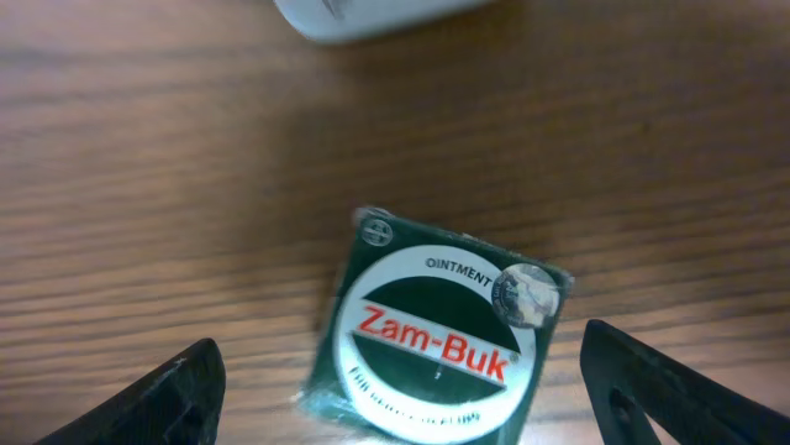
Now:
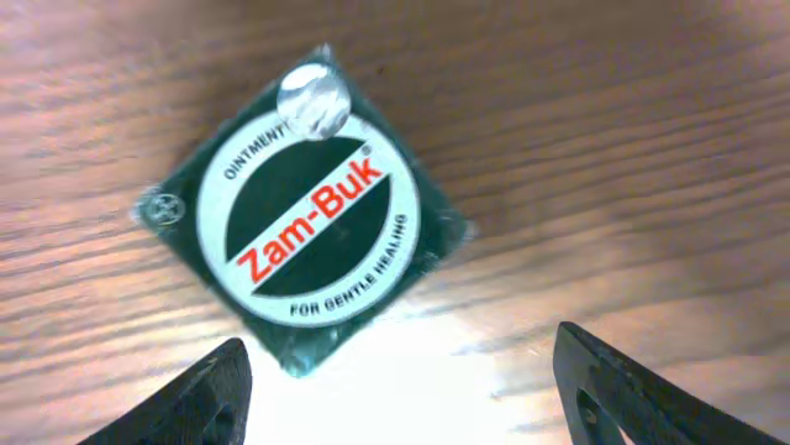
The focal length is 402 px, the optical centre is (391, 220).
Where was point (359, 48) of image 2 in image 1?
[623, 108]
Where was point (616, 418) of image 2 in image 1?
on the gripper
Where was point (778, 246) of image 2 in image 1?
out of view
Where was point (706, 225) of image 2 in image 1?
out of view
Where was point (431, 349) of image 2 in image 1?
hidden
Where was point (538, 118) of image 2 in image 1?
out of view
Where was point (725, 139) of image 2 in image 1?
out of view
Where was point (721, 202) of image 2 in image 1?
out of view
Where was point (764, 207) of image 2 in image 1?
out of view
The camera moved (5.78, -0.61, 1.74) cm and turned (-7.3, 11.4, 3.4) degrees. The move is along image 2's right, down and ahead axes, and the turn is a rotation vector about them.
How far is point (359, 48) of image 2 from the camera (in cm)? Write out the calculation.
Match in image 1: (623, 108)
Lens distortion: small
With the camera's turn undone = (623, 108) rotated by (7.3, -11.4, -3.4) degrees = (526, 52)
Shift in x = 526 - 359 = 167 px
Pixels from centre = 526 - 391 = 135 px
Depth = (focal length * move right - pixels from centre * move ahead) / shift = (402 * 5.78 - 135 * 1.74) / 167 = (2323.56 - 234.9) / 167 = 2088.66 / 167 = 12.5 cm
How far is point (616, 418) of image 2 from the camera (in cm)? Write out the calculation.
Match in image 1: it moves with the camera, so can't triangulate
Depth: about 7.1 cm
